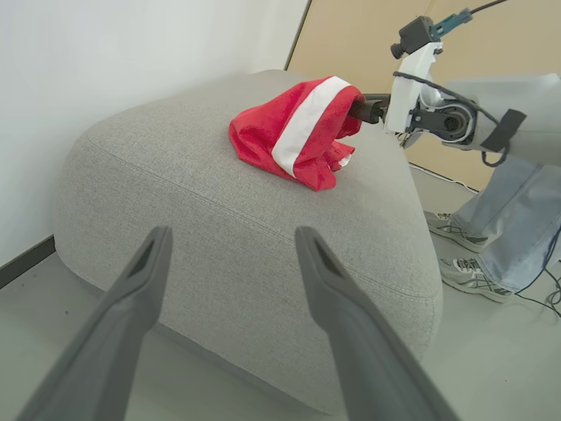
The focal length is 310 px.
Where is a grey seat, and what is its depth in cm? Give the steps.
Position in the image: (241, 252)
Edge pixels: (97, 123), (438, 322)
Apparent size = sqrt((438 - 97)^2 + (322 - 123)^2) = 395 px
True size ≈ 50.9 cm
Depth = focal length * true size / apparent size = 310 * 50.9 / 395 = 39.9 cm
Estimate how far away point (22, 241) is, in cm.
55.1
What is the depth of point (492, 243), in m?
0.926
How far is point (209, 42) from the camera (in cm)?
82.8
